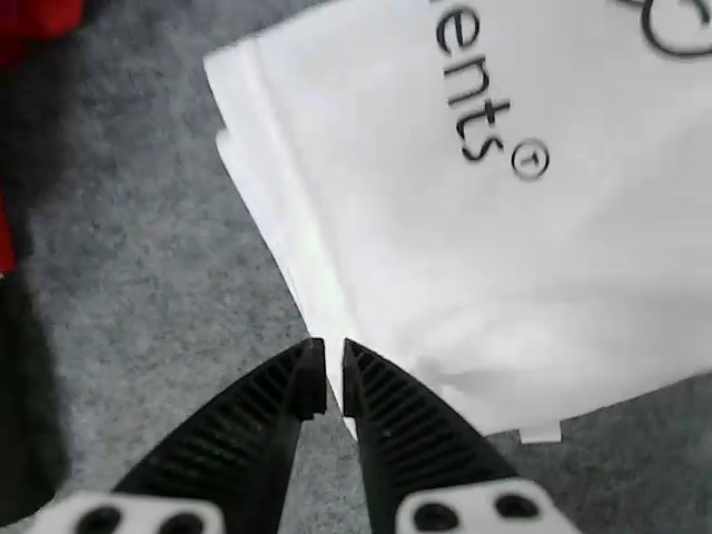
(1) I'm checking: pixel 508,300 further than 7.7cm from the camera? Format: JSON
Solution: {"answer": true}
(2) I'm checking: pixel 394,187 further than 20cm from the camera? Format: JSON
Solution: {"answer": false}
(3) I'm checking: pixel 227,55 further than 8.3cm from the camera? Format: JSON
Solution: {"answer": true}
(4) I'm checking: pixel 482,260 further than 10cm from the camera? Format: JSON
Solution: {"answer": true}
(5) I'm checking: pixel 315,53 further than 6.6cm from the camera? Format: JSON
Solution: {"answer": true}
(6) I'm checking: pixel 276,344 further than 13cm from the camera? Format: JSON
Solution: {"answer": true}
